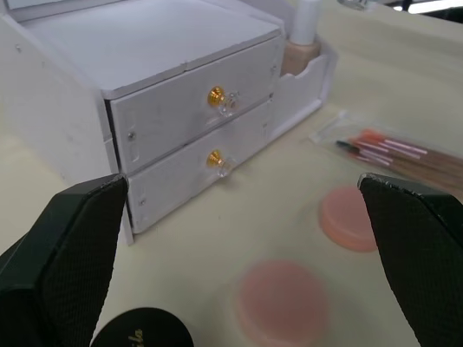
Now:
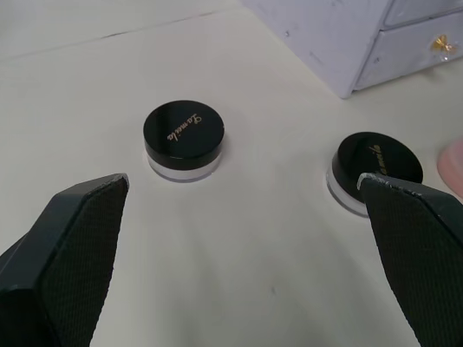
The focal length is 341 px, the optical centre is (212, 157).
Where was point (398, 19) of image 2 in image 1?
[139, 163]
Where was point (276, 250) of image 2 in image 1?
out of view
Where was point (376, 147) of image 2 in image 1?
[138, 333]
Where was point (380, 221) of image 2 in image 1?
on the gripper
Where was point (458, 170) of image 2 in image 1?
[247, 320]
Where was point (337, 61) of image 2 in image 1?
hidden
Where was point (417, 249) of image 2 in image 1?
on the gripper
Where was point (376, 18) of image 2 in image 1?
[108, 171]
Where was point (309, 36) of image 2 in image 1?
[76, 181]
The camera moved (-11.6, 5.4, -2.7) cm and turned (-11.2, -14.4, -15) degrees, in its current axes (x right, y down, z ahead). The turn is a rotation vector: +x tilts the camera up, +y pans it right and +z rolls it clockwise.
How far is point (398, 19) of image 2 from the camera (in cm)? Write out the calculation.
Match in image 1: (139, 163)
Lens distortion: small
Corrected for the turn = (139, 163) rotated by (11.2, 14.4, 15) degrees = (234, 89)
Parallax in x = 234 - 398 = -164 px
Pixels from centre = 234 - 212 = 22 px
Depth = (focal length × move right - pixels from centre × move ahead) / parallax = (341 × (-11.6) - 22 × (-2.7)) / (-164) = (-3955.6 - (-59.4)) / (-164) = -3896.2 / (-164) = 23.8 cm
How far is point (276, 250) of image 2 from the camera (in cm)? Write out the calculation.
Match in image 1: out of view, so can't triangulate
Depth ≈ 19.4 cm
